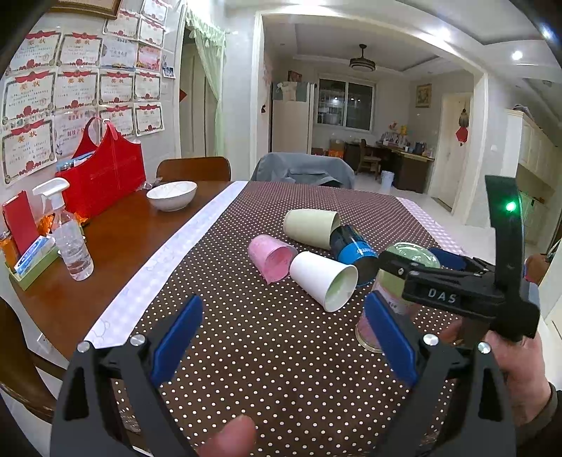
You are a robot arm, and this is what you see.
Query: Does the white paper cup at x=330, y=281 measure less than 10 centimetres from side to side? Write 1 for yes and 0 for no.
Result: 1
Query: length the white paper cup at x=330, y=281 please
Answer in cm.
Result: Approx. 10.2 centimetres.
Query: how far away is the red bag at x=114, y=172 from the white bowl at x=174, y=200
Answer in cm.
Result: Approx. 38.1 centimetres.
